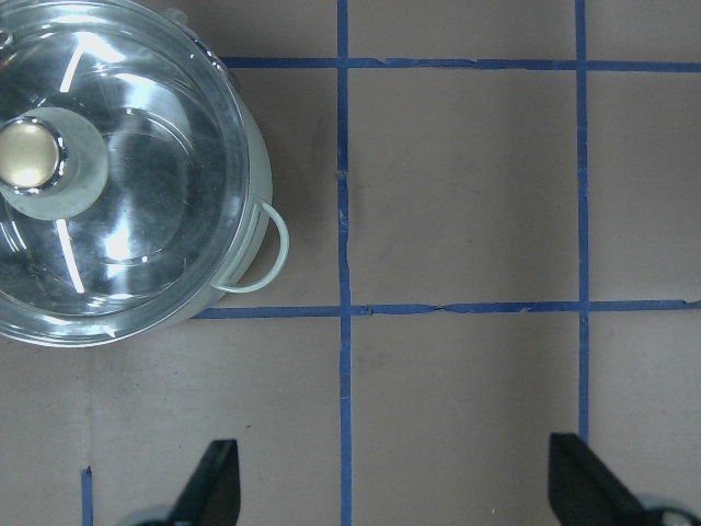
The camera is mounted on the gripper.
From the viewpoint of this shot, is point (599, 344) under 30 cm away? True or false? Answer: false
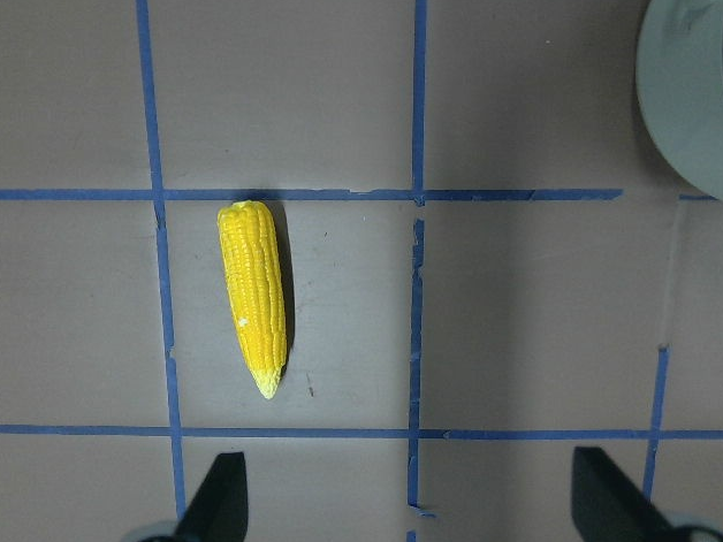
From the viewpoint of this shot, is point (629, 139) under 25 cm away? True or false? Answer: false
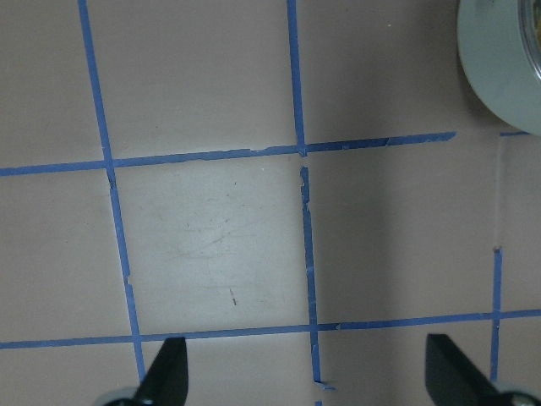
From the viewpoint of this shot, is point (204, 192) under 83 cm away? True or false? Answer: true
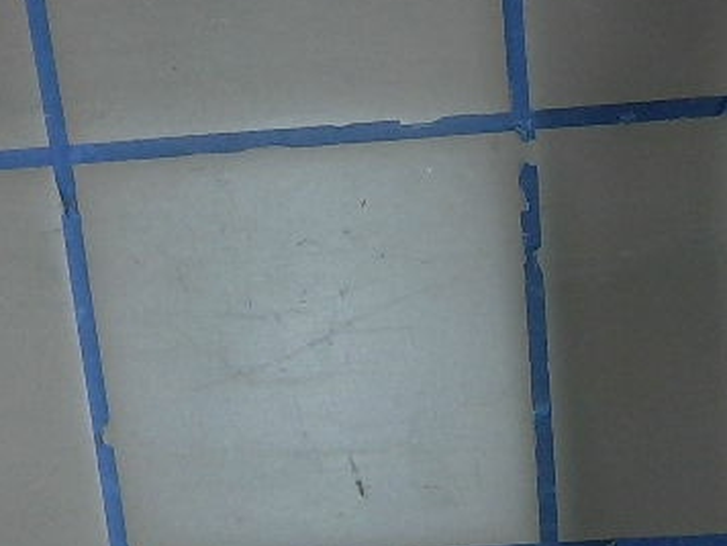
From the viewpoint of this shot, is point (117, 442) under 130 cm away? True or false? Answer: true
